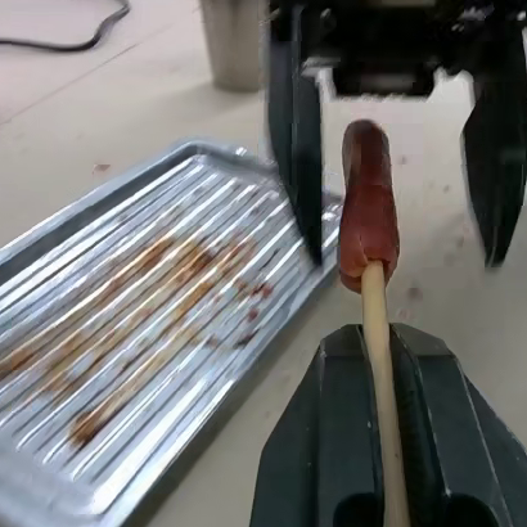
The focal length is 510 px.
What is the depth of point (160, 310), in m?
0.23
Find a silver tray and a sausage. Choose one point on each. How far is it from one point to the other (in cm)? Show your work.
Silver tray: at (90, 347), depth: about 21.4 cm
Sausage: at (368, 238), depth: about 12.8 cm
Gap across the image: about 11.7 cm
Depth gap = 21.4 - 12.8 = 8.6 cm
Distance = sqrt(gap across the image^2 + depth gap^2) = sqrt(11.7^2 + 8.6^2) = 14.5 cm
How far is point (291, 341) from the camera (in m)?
0.23
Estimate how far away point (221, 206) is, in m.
0.29
